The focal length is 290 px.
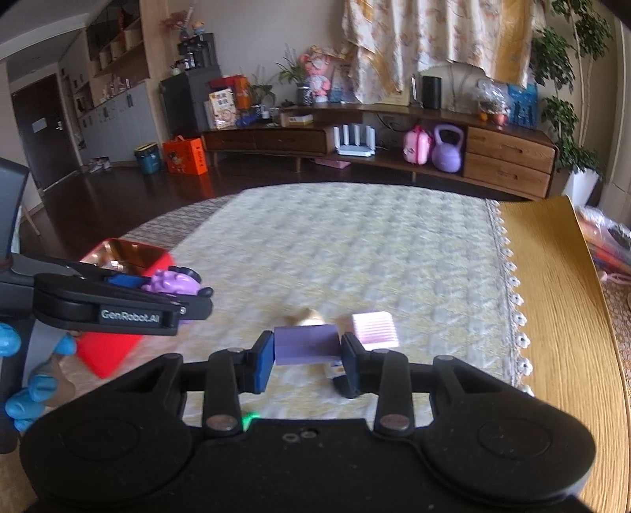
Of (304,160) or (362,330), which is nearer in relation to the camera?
(362,330)

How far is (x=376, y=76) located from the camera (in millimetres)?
1482

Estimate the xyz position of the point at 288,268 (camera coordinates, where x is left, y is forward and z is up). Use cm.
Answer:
(3.0, 40.0, 0.2)

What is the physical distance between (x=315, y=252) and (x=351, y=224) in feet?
0.305

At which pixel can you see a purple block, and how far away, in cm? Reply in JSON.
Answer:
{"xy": [306, 345], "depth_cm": 13.2}

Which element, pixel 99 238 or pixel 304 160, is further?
pixel 304 160

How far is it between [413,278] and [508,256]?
0.562ft

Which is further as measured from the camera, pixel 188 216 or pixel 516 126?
pixel 516 126

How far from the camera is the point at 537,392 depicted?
8.19 inches

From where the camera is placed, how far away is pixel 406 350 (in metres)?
0.279

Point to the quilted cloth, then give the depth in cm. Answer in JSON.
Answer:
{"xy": [355, 245], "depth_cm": 42.8}

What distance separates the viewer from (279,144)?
188.5 cm

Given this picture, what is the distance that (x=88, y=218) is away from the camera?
2005 mm

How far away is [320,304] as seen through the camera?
343 mm

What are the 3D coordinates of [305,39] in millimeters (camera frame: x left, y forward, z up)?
(31, 1593, 1604)

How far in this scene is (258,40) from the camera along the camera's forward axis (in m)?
1.746

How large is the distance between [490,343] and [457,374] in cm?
24.5

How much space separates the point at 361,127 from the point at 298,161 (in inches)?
19.58

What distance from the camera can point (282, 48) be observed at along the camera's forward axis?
1.710 meters
